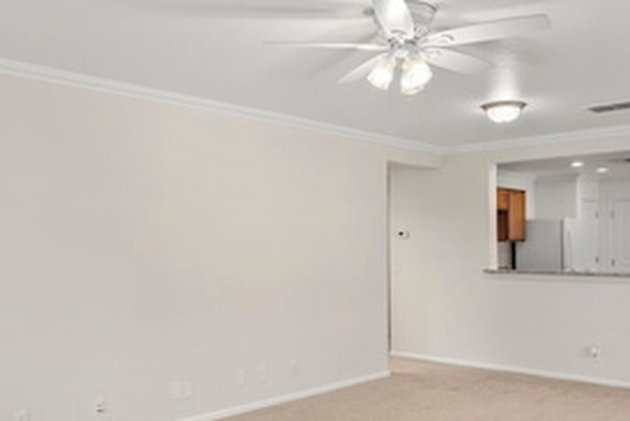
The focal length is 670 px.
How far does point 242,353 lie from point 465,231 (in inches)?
125

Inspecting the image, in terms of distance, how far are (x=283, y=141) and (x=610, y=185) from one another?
6168 mm

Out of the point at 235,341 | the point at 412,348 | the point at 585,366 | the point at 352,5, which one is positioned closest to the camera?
the point at 352,5

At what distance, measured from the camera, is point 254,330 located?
540 cm

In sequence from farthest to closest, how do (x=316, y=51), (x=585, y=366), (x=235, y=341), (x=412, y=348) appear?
1. (x=412, y=348)
2. (x=585, y=366)
3. (x=235, y=341)
4. (x=316, y=51)

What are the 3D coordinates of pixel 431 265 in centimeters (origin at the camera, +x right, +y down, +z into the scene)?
(134, 65, 765)

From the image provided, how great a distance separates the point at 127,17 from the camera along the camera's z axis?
3.28 meters

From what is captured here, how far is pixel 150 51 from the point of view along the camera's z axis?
3.83 m

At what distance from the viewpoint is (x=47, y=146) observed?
421 cm

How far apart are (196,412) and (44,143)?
2.23 meters

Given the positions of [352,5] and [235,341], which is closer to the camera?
[352,5]

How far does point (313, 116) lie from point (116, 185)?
185cm

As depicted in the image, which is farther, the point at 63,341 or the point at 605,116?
the point at 605,116

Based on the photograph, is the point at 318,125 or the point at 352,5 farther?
the point at 318,125

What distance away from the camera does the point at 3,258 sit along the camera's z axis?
398 centimetres

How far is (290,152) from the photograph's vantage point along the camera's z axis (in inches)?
227

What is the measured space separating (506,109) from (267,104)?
5.87ft

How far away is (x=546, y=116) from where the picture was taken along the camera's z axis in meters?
5.70

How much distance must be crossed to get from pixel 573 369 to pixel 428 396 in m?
1.68

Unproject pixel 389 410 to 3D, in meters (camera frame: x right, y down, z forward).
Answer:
(0.60, 1.62, 5.28)

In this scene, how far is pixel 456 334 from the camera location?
7.33 metres

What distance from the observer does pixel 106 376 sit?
443 centimetres

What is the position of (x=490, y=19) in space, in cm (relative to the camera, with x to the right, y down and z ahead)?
(84, -90, 323)
